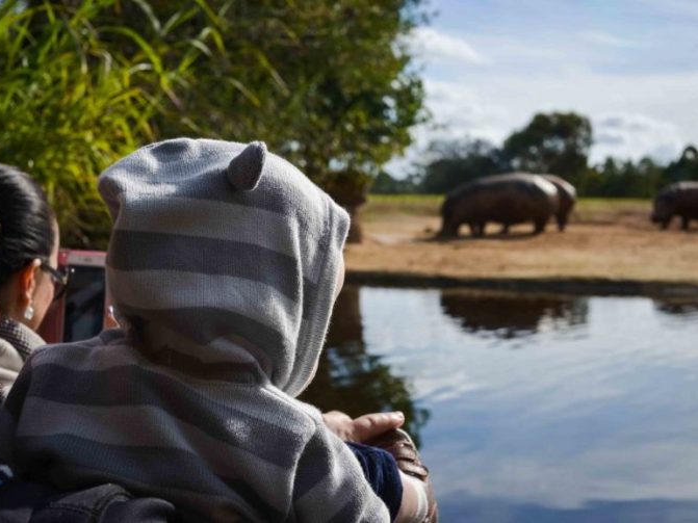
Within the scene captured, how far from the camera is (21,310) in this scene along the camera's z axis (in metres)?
1.99

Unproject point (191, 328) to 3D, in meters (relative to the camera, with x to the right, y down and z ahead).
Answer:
(-0.15, 0.06, 1.12)

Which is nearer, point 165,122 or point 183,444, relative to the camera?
point 183,444

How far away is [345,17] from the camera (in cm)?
919

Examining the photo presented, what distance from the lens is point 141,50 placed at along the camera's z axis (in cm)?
608

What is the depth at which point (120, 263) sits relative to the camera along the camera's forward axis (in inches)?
45.4

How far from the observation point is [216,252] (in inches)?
45.1

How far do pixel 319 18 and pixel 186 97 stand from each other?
2.48 meters

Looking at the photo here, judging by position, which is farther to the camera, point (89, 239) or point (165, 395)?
point (89, 239)

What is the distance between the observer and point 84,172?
3919mm

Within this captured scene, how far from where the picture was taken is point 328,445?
1.18 metres

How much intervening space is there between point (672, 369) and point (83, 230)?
282cm

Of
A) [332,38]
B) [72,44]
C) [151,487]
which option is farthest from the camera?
[332,38]

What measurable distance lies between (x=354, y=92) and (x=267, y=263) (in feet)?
32.8

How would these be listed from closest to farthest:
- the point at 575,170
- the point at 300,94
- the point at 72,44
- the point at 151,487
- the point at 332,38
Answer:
the point at 151,487 → the point at 72,44 → the point at 300,94 → the point at 332,38 → the point at 575,170

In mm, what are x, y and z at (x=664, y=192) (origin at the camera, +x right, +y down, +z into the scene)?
(5443, -1186, 20659)

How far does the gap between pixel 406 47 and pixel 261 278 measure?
465 inches

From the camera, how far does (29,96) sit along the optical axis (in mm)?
3835

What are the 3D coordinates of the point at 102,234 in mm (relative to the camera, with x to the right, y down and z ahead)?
(-954, -105, 4649)

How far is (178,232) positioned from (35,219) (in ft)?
2.96

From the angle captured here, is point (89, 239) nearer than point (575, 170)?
Yes

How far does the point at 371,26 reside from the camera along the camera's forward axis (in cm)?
973

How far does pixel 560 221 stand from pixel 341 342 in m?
13.4
